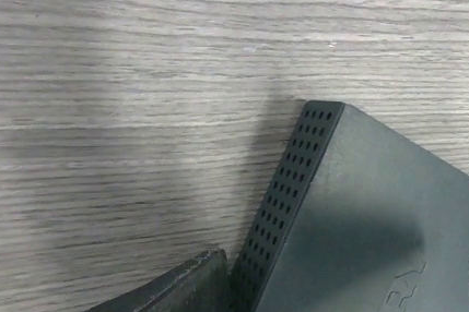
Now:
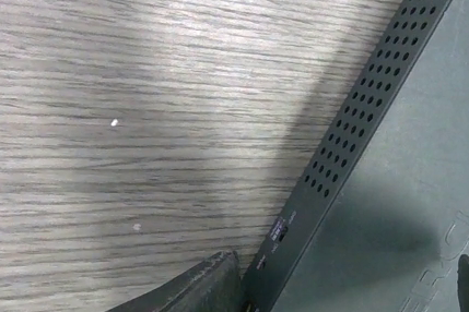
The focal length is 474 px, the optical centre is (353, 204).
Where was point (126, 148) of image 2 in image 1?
out of view
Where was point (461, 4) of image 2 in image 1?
[328, 171]
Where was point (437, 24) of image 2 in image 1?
[307, 193]
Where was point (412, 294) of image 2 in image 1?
out of view
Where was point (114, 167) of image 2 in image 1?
out of view
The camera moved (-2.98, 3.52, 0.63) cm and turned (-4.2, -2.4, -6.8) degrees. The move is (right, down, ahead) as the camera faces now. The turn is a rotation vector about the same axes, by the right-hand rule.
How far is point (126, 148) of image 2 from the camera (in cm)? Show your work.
Match in image 1: out of view, so can't triangulate
Estimated depth ~ 12.7 cm
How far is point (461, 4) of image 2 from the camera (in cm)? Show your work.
Match in image 1: (328, 171)
Lens distortion: small
Corrected for the turn = (328, 171) rotated by (4.2, 2.4, 6.8) degrees = (354, 134)
Disparity in y = 134 - 4 = 130 px
Pixels from centre = 134 - 204 = -70 px
Depth = (focal length * move down - pixels from centre * move ahead) / disparity = (474 * 3.52 - (-70) * 0.63) / 130 = (1668.48 - (-44.1)) / 130 = 1712.58 / 130 = 13.2 cm
